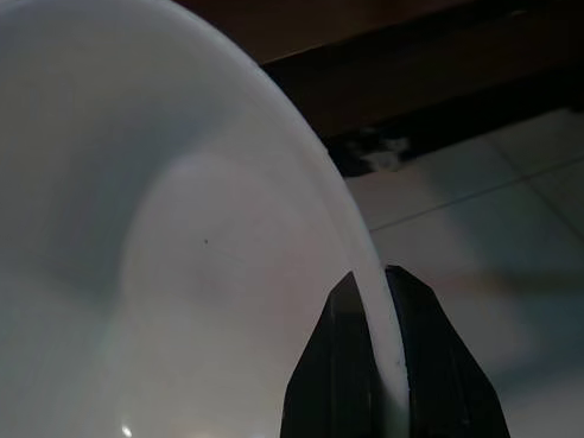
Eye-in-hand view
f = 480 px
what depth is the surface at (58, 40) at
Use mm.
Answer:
102mm
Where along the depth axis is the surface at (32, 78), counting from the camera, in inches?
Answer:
4.5in
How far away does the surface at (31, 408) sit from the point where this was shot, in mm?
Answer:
151mm
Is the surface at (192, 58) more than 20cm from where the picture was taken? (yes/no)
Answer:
No
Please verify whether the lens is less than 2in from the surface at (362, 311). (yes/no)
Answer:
No
